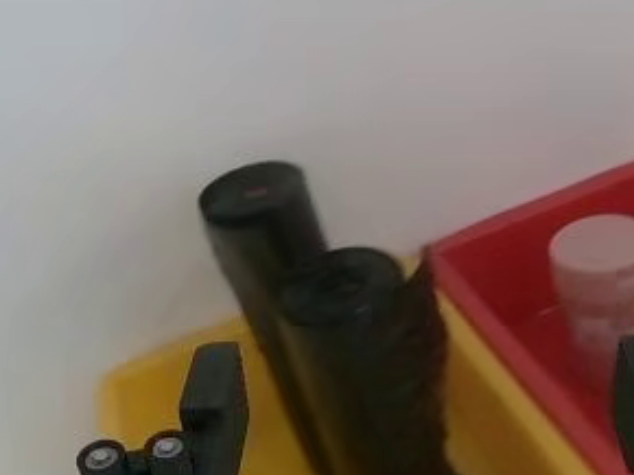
(1) How much farther than the spot at pixel column 525, row 445 is the spot at pixel column 237, row 31 from the camera?
[1] 85 mm
[2] 137 mm
[3] 53 mm
Solution: 3
(2) How far is the spot at pixel column 401, row 219 from where the picture was taken?
[1] 459 mm
[2] 319 mm
[3] 222 mm
Solution: 1
(3) How far away from the viewer does the spot at pixel column 165, row 84 sit?
[1] 239 mm
[2] 393 mm
[3] 88 mm
[4] 145 mm
Solution: 2
(4) Give me the depth of the spot at pixel column 12, row 112.
[1] 374 mm
[2] 262 mm
[3] 129 mm
[4] 184 mm
Solution: 1
(5) I'd like the distance from the camera to the spot at pixel column 173, row 128.
[1] 85 mm
[2] 184 mm
[3] 400 mm
Solution: 3
(6) how far away is the spot at pixel column 136, row 351 from the camera in this shot
[1] 264 mm
[2] 732 mm
[3] 439 mm
[4] 158 mm
Solution: 3
